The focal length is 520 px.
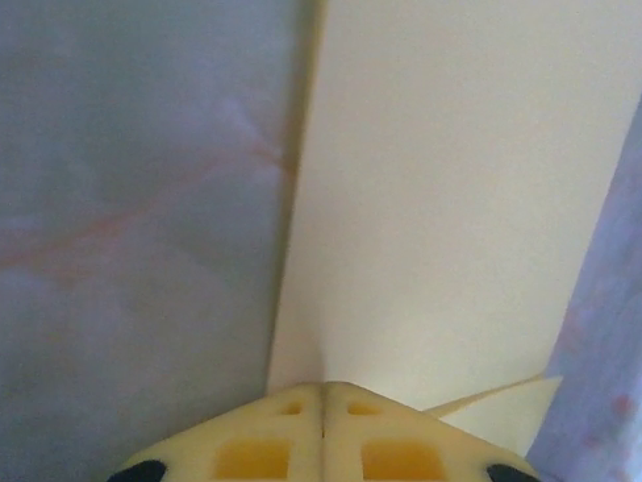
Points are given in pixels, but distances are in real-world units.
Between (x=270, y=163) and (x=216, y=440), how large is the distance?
0.039 meters

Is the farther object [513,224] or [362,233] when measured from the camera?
[513,224]

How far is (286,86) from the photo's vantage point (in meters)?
0.070

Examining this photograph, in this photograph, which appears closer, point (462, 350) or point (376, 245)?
point (376, 245)

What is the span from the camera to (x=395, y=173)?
0.090 metres

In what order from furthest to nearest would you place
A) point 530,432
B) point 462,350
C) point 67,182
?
1. point 530,432
2. point 462,350
3. point 67,182

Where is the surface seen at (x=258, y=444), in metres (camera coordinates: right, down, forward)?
(-0.009, 0.028, 0.073)

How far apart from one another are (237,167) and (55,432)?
4.0 cm

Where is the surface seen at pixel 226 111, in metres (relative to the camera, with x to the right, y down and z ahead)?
(-0.012, -0.017, 0.065)

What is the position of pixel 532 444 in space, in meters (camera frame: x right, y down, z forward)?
(0.073, 0.070, 0.180)

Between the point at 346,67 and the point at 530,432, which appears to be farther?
the point at 530,432

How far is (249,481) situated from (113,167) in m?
0.040

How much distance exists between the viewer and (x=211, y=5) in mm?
59

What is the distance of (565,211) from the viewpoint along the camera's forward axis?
139 mm

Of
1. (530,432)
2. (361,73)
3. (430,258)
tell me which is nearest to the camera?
(361,73)

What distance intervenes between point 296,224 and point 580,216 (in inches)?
4.05

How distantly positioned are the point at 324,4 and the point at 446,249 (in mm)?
57

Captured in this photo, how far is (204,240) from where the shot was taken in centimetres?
7.0

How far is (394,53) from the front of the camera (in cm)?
8.0

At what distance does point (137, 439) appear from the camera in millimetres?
73

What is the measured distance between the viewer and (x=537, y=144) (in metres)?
0.118

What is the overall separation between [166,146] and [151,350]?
28 mm

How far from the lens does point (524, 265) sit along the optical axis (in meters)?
0.132
